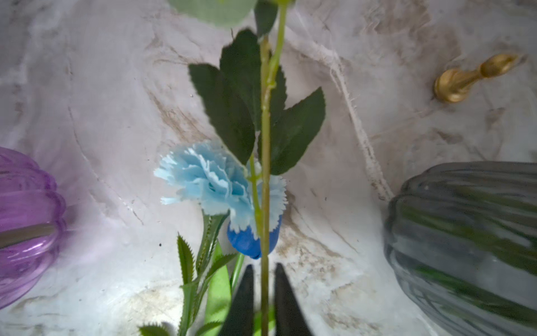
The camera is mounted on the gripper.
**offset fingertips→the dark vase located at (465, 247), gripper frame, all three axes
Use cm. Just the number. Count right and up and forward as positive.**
[9.5, 1.6, 0.2]

